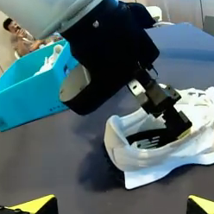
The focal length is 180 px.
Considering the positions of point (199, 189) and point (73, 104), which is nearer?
point (73, 104)

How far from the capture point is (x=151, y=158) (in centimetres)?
25.1

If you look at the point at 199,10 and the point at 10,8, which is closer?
the point at 10,8

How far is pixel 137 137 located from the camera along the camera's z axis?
0.31 m

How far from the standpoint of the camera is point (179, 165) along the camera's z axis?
0.922 ft

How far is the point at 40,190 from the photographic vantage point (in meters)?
0.34

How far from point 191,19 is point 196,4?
214 mm

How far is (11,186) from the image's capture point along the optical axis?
37.1 centimetres

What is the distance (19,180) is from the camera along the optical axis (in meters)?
0.38

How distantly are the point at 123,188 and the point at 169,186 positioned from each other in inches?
3.13

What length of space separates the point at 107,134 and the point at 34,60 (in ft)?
2.29

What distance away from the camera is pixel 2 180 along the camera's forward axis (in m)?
0.39

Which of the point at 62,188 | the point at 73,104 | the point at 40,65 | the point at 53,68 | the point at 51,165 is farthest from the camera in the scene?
the point at 40,65

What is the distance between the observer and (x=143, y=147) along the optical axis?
301 mm

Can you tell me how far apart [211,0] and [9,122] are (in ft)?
7.92

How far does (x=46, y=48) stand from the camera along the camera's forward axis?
2.569 feet

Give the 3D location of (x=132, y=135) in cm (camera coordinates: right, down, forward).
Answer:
(4.5, 4.9, 31.6)

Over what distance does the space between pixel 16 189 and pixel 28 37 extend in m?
2.34

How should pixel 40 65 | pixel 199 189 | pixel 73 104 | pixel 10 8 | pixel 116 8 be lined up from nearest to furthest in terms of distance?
pixel 10 8
pixel 116 8
pixel 73 104
pixel 199 189
pixel 40 65

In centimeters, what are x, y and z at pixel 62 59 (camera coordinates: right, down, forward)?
(-14.7, -15.9, 57.7)

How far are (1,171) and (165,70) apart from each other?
0.59 meters

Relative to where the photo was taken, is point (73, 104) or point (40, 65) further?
point (40, 65)

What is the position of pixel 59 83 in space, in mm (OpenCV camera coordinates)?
(-134, -68, 497)
